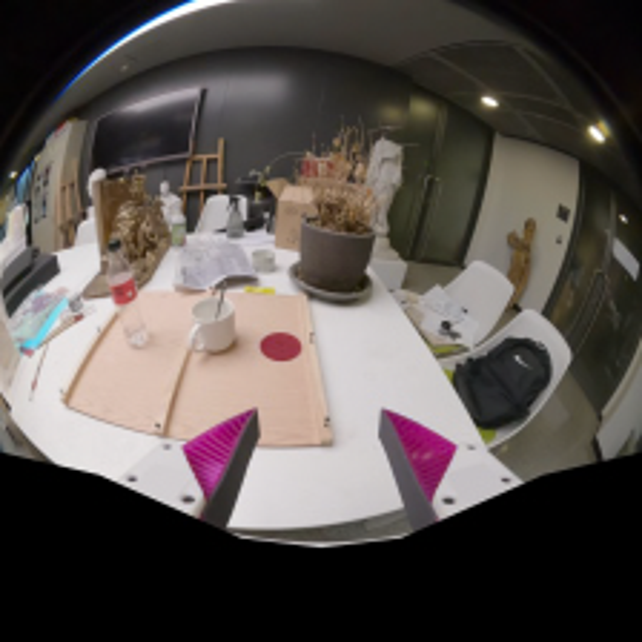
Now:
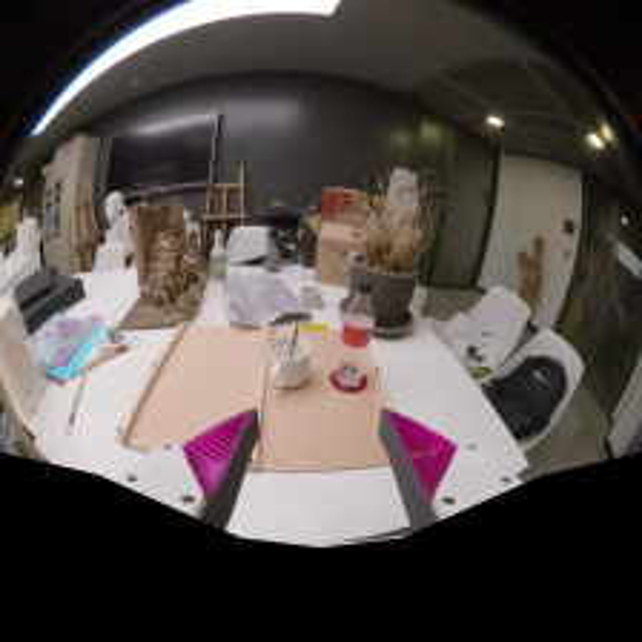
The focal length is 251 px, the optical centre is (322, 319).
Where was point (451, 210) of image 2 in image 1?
[439, 186]
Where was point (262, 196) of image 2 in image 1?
[241, 166]
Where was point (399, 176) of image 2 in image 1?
[382, 147]
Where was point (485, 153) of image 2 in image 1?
[479, 133]
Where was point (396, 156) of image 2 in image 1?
[382, 128]
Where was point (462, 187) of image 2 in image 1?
[452, 164]
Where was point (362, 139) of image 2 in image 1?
[347, 110]
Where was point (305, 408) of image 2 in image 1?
[225, 374]
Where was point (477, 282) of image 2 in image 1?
[463, 259]
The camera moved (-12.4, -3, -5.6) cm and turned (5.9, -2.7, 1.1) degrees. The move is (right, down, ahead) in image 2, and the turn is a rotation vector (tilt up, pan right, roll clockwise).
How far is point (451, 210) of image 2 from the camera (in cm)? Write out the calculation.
Match in image 1: (439, 186)
Lens distortion: too large to triangulate
Depth by eye: about 297.7 cm
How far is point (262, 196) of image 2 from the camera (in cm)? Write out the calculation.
Match in image 1: (241, 166)
Lens distortion: too large to triangulate
Depth by eye: about 234.7 cm
